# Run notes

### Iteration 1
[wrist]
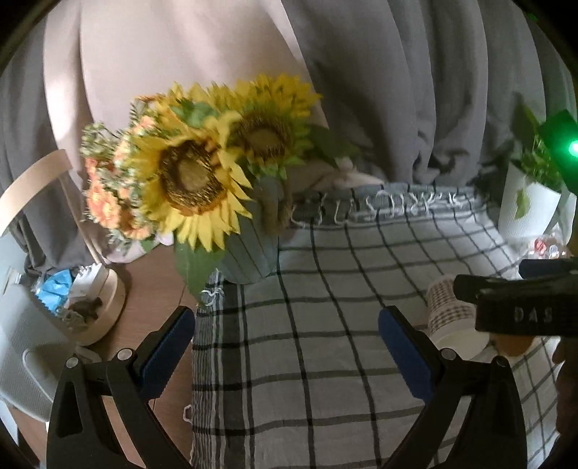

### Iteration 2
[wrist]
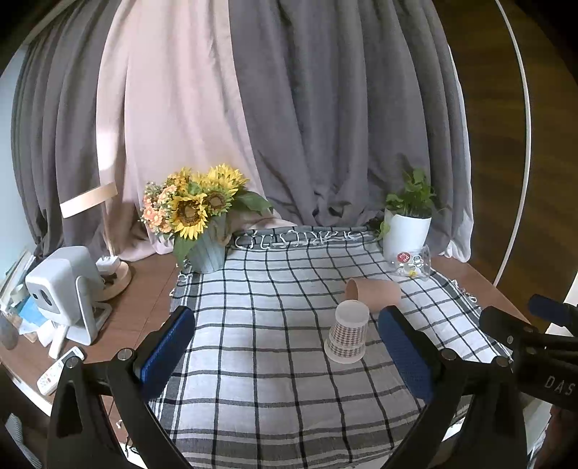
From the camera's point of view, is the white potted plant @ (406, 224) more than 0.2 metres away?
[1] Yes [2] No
[1] Yes

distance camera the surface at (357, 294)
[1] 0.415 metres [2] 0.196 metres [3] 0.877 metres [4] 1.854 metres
[1] 0.415 metres

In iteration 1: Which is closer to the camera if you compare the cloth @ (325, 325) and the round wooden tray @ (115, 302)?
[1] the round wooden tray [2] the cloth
[2] the cloth

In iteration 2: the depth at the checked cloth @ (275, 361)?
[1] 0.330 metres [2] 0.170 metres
[1] 0.330 metres

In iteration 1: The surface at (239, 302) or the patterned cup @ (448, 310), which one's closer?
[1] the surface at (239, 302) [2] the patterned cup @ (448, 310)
[2] the patterned cup @ (448, 310)

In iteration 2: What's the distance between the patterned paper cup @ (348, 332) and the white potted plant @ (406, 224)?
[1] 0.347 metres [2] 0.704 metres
[1] 0.347 metres

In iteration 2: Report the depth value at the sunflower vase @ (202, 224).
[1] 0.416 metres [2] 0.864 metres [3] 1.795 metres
[1] 0.416 metres

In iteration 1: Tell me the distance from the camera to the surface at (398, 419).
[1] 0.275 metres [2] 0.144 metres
[2] 0.144 metres

